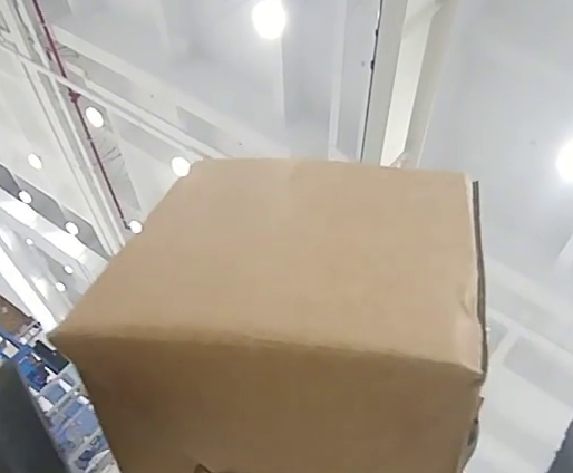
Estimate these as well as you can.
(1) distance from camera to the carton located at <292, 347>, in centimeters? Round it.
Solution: 9 centimeters
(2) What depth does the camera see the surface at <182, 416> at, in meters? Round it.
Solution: 0.10 meters
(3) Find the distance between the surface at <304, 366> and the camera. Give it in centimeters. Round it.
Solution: 9 centimeters
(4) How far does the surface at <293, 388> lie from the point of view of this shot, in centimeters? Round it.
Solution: 9 centimeters
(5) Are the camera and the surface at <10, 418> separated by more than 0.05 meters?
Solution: yes
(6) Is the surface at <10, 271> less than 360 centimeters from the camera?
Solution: no
